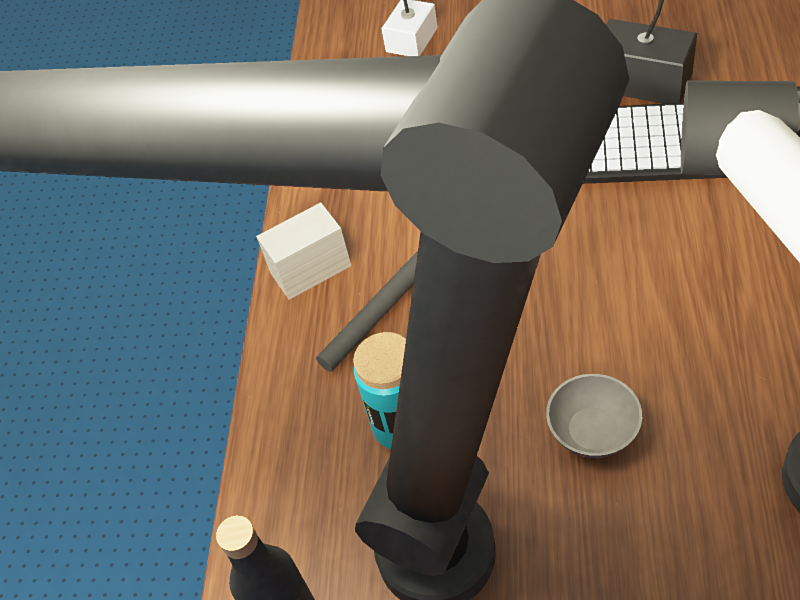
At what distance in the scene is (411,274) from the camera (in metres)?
1.223

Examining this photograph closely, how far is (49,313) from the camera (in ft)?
7.377

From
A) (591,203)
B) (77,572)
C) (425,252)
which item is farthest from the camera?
(77,572)

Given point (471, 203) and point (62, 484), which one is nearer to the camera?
point (471, 203)

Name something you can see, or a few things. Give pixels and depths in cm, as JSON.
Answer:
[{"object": "bowl", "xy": [594, 415], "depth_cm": 109.5}]

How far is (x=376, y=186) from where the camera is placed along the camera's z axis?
529mm

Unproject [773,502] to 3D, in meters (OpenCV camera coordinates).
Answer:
(0.373, 0.202, 1.013)

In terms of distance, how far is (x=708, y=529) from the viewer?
1.005m

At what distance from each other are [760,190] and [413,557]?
1.435 feet

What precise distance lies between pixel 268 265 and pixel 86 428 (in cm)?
96.4

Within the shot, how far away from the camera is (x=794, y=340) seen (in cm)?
112.1

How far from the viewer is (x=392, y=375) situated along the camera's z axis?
99.9cm

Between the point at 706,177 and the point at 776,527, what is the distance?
46.9 centimetres

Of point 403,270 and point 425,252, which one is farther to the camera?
point 403,270

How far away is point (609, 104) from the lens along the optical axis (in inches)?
19.22

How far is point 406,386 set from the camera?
70.7cm

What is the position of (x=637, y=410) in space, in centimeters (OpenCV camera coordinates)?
(24.8, 11.5, 106.1)

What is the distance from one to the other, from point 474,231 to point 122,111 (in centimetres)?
24.2
